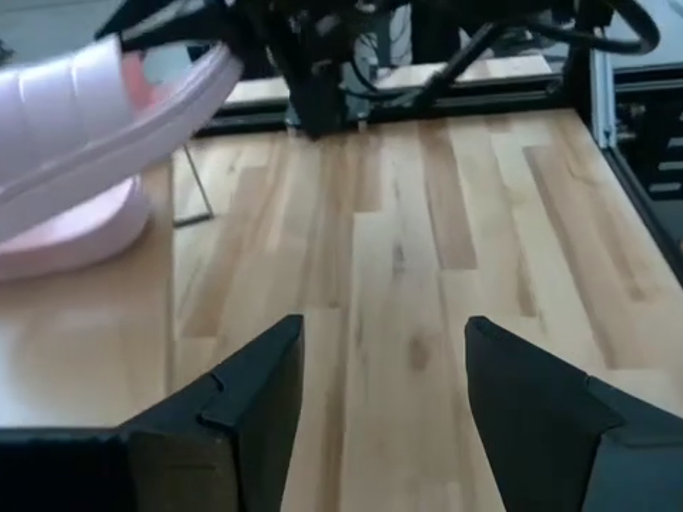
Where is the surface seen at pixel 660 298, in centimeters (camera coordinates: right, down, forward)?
(30.4, 4.1, 42.9)

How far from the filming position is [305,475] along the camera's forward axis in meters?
0.358

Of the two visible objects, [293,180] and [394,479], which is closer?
[394,479]

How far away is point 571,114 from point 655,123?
136mm

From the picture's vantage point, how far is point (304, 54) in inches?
10.17

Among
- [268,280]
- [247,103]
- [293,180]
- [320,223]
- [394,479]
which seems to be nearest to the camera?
[394,479]

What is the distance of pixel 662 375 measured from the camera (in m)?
0.377

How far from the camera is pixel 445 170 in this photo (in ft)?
2.011

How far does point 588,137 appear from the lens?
2.055 ft

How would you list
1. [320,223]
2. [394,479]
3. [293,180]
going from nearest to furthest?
[394,479] → [320,223] → [293,180]

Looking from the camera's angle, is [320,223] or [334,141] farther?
[334,141]

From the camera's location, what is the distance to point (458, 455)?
0.353 m

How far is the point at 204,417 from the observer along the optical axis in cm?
6.2

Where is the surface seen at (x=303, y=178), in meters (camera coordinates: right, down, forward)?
(-0.053, -0.106, 0.638)

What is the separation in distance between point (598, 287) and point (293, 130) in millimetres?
479

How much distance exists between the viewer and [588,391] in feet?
0.220

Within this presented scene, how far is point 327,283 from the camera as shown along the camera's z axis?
1.630ft

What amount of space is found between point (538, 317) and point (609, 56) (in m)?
0.409

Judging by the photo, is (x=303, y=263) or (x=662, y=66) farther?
(x=662, y=66)

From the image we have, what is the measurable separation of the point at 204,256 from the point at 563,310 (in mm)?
395

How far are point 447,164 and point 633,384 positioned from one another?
1.150ft

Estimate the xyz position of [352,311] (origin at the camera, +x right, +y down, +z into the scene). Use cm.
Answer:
(1.2, 5.6, 46.5)

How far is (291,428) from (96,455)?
58mm
